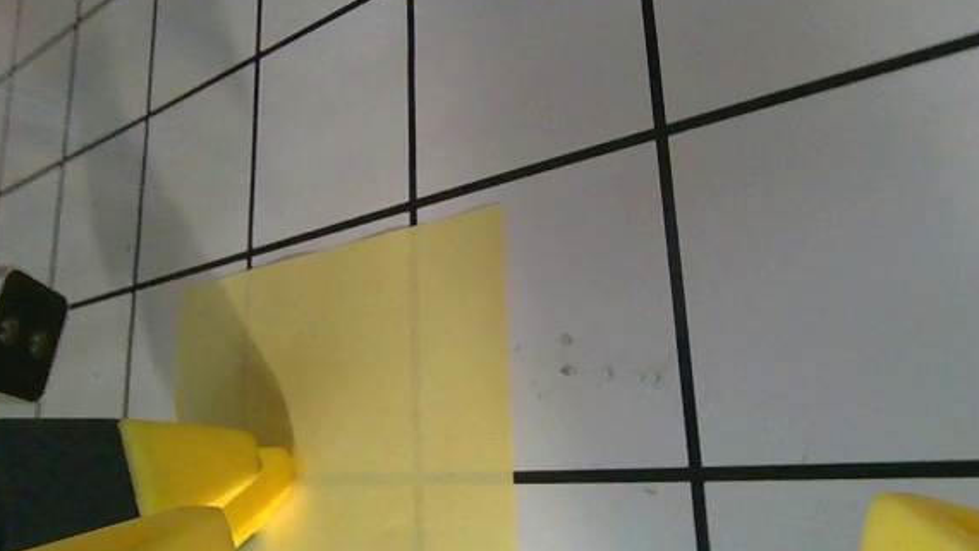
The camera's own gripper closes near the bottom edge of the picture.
Query: what's the forward distance to the yellow paper at column 358, row 356 from the fingertips along the approach axis
Spell it out.
Result: fifteen centimetres
Query: What side-to-side motion aligns the claw with the yellow paper at column 358, row 356? Spell it out.
Result: seven centimetres to the left
